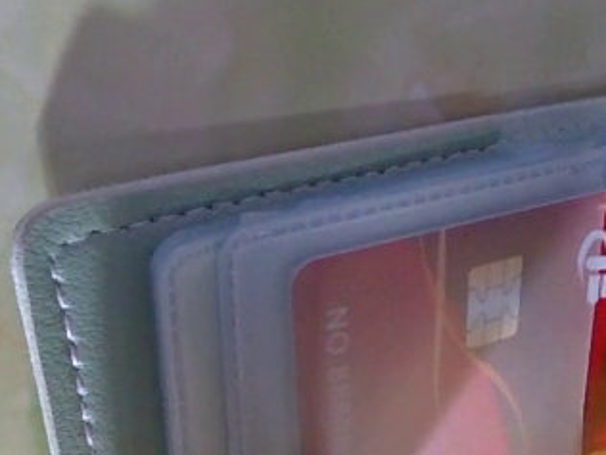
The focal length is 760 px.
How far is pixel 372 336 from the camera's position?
86 millimetres

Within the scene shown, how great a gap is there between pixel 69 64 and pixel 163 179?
0.045 ft

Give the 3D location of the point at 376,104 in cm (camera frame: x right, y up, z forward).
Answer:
(0.8, 1.4, 8.7)

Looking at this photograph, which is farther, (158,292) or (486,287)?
(486,287)

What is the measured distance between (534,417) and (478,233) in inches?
1.25

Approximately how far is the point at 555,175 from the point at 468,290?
0.018 metres

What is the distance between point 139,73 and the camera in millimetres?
72

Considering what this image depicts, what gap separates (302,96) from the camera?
0.267ft

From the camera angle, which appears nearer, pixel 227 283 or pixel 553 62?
pixel 227 283

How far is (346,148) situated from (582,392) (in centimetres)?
5.4

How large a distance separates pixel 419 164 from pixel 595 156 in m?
0.026

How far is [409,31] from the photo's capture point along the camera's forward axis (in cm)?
8.6

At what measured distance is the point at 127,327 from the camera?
0.074 m

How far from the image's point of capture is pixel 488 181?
3.52 inches

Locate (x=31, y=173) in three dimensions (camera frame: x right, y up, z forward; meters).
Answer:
(-0.025, 0.005, 0.069)

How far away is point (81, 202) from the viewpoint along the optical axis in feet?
0.231

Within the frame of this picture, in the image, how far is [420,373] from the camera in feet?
0.299

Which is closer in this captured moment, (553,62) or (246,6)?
(246,6)

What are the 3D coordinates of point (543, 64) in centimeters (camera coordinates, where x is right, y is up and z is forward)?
(3.1, 2.1, 9.9)

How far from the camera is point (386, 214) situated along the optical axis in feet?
0.271

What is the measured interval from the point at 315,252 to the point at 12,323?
0.101 ft
